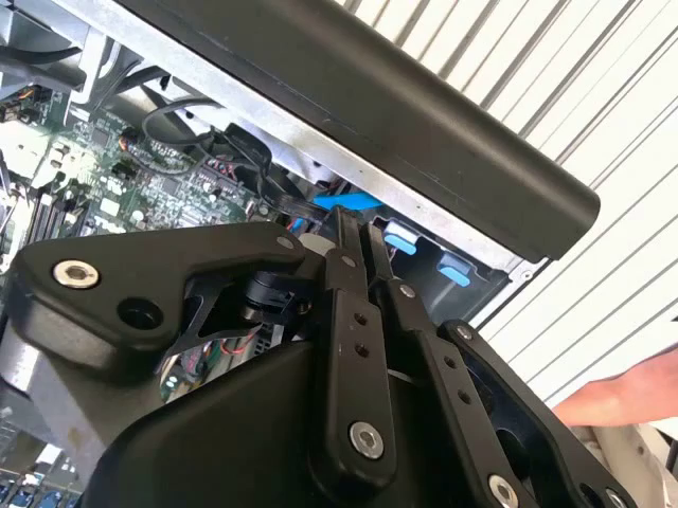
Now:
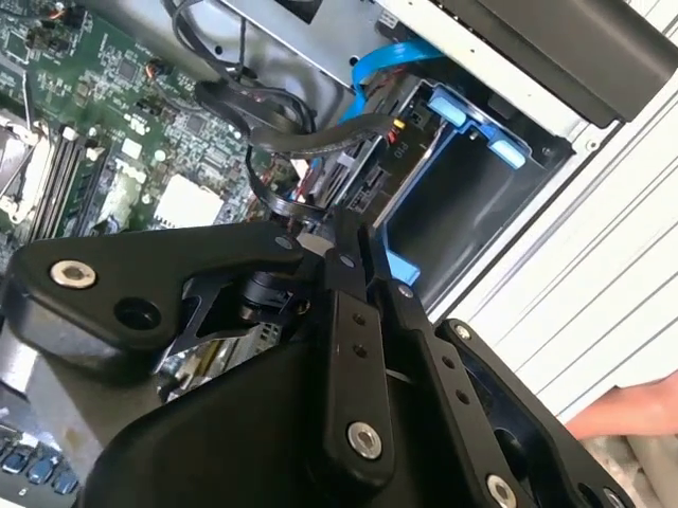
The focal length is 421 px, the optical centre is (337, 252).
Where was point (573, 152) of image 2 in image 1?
[510, 281]
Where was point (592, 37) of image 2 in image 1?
[523, 196]
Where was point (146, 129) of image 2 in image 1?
[123, 190]
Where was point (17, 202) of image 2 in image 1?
[0, 256]
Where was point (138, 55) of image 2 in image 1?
[110, 123]
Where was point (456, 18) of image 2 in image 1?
[404, 183]
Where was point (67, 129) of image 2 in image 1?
[44, 196]
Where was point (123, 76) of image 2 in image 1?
[96, 143]
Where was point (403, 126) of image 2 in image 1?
hidden
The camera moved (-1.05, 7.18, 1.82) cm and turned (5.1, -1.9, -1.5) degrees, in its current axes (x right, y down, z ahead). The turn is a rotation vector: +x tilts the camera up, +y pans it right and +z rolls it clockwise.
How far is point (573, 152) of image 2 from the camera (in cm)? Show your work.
In image 1: (510, 281)
Lens distortion: small
With the camera's turn undone = (510, 281) rotated by (-5.1, 1.9, 1.5) degrees = (527, 325)
Parallax in y = 325 - 152 = 173 px
Pixels from centre = 325 - 252 = 73 px
Depth = (focal length * move down - pixels from centre * move ahead) / parallax = (421 * 7.18 - 73 * 1.82) / 173 = (3022.78 - 132.86) / 173 = 2889.92 / 173 = 16.7 cm
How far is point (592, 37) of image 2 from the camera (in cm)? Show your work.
In image 1: (523, 196)
Lens distortion: small
With the camera's turn undone = (523, 196) rotated by (-5.1, 1.9, 1.5) degrees = (539, 238)
Parallax in y = 238 - 37 = 201 px
Pixels from centre = 238 - 252 = -14 px
Depth = (focal length * move down - pixels from centre * move ahead) / parallax = (421 * 7.18 - (-14) * 1.82) / 201 = (3022.78 - (-25.48)) / 201 = 3048.26 / 201 = 15.2 cm
